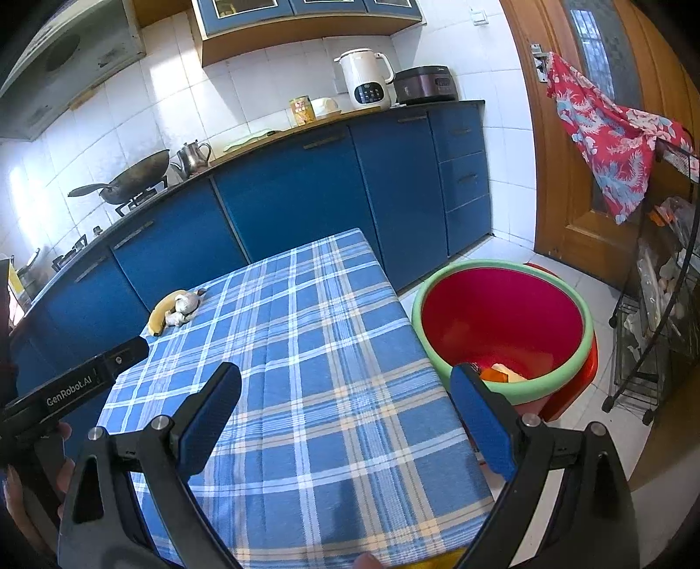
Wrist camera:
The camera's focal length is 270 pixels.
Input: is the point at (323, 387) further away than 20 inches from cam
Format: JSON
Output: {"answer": false}
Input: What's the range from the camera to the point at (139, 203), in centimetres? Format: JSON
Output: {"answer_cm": 71.5}
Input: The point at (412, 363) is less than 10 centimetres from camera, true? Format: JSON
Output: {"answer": false}
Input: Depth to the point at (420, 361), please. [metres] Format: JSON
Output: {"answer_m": 0.259}
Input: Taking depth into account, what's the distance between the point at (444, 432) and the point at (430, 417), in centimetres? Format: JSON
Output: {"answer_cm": 2.0}
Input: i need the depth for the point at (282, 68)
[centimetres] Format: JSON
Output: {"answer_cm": 95.9}
